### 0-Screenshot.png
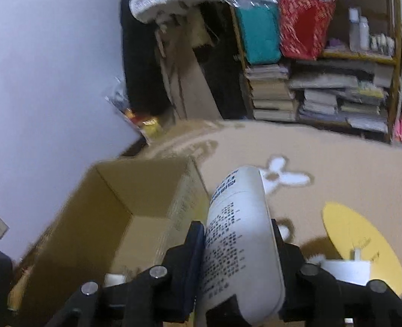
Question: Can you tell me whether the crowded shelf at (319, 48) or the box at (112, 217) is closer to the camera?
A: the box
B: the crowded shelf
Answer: A: the box

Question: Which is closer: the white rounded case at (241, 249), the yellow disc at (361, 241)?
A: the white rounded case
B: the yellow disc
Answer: A: the white rounded case

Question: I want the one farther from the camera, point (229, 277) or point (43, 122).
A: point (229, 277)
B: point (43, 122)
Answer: B: point (43, 122)

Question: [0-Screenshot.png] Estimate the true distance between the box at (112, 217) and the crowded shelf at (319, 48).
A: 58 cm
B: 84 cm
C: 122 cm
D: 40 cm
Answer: B: 84 cm

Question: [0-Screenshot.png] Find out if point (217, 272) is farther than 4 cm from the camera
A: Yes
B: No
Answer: A: Yes

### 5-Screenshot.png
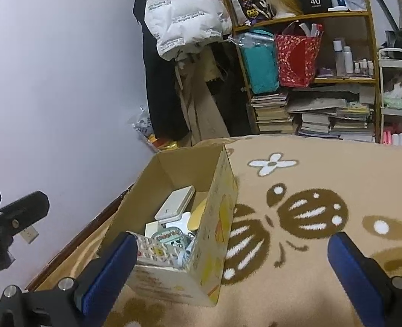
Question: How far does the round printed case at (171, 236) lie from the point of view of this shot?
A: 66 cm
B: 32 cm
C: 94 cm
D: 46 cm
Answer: B: 32 cm

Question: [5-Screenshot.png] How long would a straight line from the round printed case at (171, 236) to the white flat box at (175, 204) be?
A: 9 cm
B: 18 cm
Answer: A: 9 cm

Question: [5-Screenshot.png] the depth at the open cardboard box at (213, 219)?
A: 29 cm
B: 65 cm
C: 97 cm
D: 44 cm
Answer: A: 29 cm

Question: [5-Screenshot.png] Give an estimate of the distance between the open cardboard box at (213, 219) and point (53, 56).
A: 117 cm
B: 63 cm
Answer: A: 117 cm

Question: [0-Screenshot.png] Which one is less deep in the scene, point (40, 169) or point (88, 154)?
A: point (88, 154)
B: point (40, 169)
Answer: B: point (40, 169)

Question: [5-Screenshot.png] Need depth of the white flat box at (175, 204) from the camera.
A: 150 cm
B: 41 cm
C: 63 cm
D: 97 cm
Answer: B: 41 cm

